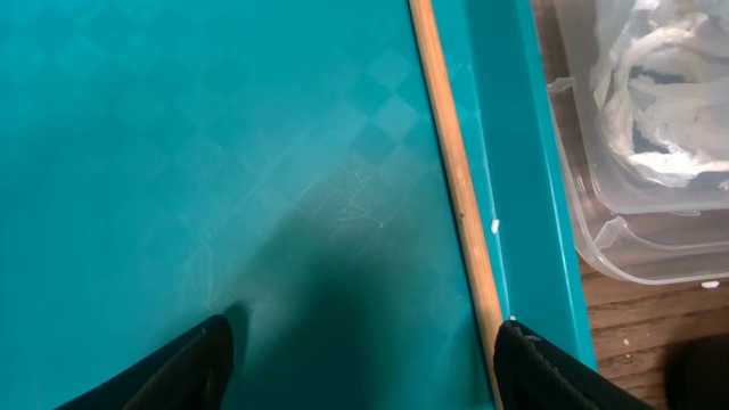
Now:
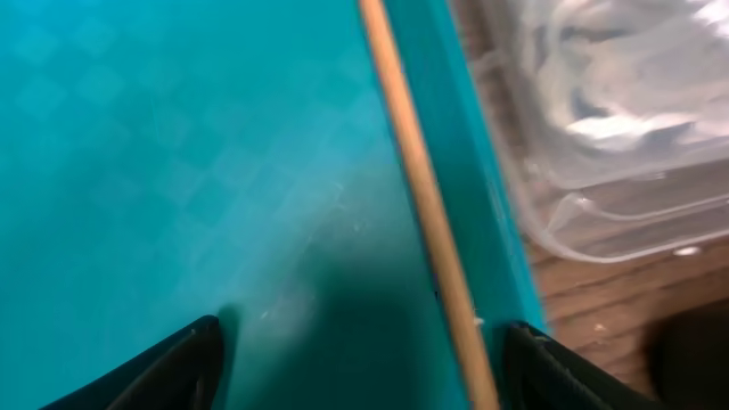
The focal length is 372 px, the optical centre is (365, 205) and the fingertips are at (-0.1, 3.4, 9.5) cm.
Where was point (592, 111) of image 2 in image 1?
[652, 146]
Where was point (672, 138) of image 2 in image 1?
[719, 182]
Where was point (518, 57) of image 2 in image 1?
[595, 87]
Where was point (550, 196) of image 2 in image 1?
[601, 217]
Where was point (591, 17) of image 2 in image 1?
[659, 60]
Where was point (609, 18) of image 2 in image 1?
[675, 64]
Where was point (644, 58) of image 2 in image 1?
[704, 105]
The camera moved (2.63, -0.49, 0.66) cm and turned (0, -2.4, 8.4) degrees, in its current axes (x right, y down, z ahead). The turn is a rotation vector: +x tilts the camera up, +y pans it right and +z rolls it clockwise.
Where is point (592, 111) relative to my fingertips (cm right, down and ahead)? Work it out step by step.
Same point in image 1: (652, 146)
Lens distortion: small
With the camera's turn undone = (652, 146) rotated by (0, 2.4, -8.4) degrees = (665, 100)
Parallax in x = 665 - 592 = 73 px
Pixels from centre = 665 - 365 = 300 px
Depth = (focal length * move right - pixels from centre * move ahead) / parallax = (372 * 2.63 - 300 * 0.66) / 73 = (978.36 - 198) / 73 = 780.36 / 73 = 10.7 cm
Right of the camera = (x - centre x) * depth / focal length = (592 - 365) * 10.7 / 372 = 6.5 cm
Down from the camera = (y - centre y) * depth / focal length = (111 - 205) * 10.7 / 372 = -2.7 cm
From the fingertips = (right, down, depth) - fingertips = (6.5, -2.7, 10.7) - (-0.1, 3.4, 9.5) = (6.6, -6.1, 1.2) cm
Is that point where the fingertips would close? no
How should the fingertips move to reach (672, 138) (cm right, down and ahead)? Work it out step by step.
Same point in image 1: (719, 182)
Lens distortion: small
With the camera's turn undone = (719, 182) rotated by (0, 2.4, -8.4) degrees = (742, 126)
Parallax in x = 742 - 672 = 70 px
Pixels from centre = 742 - 365 = 377 px
Depth = (focal length * move right - pixels from centre * move ahead) / parallax = (372 * 2.63 - 377 * 0.66) / 70 = (978.36 - 248.82) / 70 = 729.54 / 70 = 10.4 cm
Right of the camera = (x - centre x) * depth / focal length = (672 - 365) * 10.4 / 372 = 8.6 cm
Down from the camera = (y - centre y) * depth / focal length = (138 - 205) * 10.4 / 372 = -1.9 cm
From the fingertips = (right, down, depth) - fingertips = (8.6, -1.9, 10.4) - (-0.1, 3.4, 9.5) = (8.7, -5.3, 0.9) cm
Is that point where the fingertips would close? no
